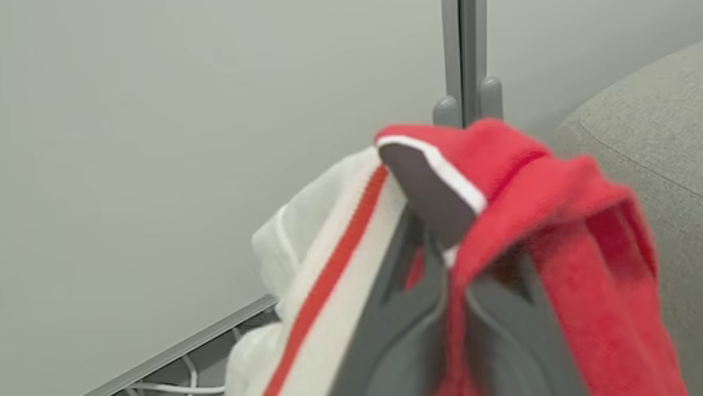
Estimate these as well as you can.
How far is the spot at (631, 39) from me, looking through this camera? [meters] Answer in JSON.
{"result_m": 0.961}
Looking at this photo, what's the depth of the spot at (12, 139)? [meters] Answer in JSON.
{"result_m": 0.577}
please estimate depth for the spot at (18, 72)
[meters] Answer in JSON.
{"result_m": 0.554}
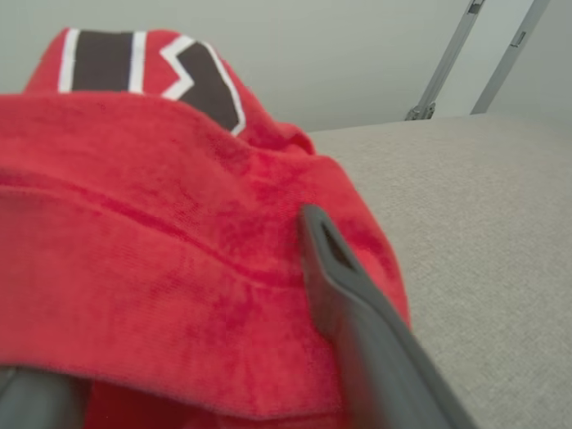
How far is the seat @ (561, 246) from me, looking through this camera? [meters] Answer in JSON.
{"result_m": 0.381}
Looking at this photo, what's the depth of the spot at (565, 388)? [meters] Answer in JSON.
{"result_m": 0.252}
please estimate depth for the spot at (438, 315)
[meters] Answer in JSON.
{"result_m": 0.269}
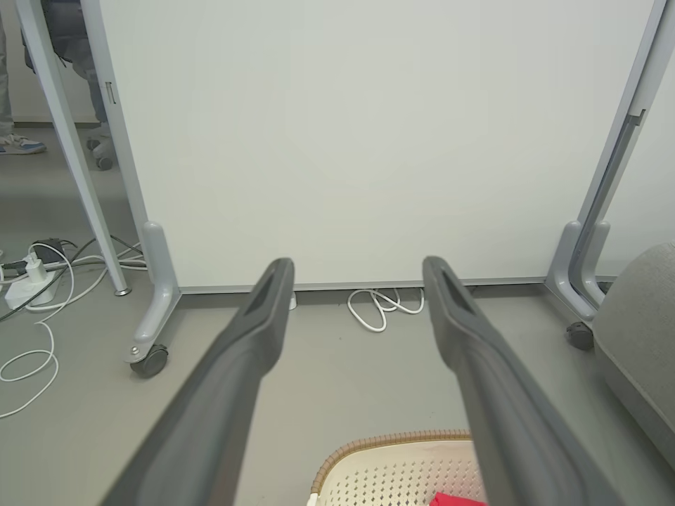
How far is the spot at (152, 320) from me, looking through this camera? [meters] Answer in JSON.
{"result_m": 0.727}
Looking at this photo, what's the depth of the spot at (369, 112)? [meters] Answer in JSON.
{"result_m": 0.627}
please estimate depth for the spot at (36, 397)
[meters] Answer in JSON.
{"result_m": 0.665}
